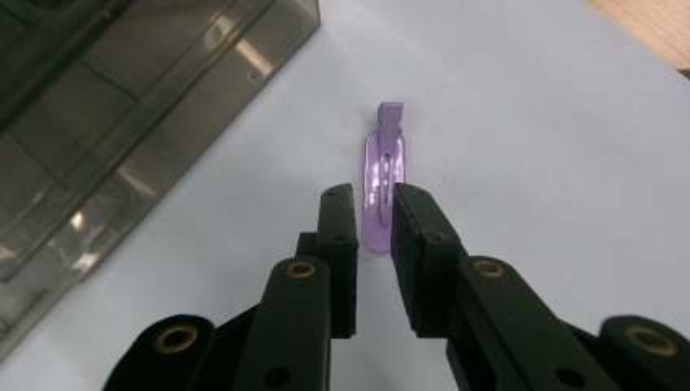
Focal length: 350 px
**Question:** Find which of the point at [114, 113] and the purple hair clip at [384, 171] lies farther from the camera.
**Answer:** purple hair clip at [384, 171]

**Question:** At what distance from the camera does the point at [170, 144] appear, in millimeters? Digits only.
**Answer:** 120

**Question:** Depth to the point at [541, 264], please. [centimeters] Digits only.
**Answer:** 12.9

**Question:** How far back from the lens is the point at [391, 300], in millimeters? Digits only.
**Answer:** 129

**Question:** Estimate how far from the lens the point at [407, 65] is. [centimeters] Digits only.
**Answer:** 13.8

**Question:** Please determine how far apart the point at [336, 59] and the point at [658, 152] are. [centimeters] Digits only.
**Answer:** 12.8

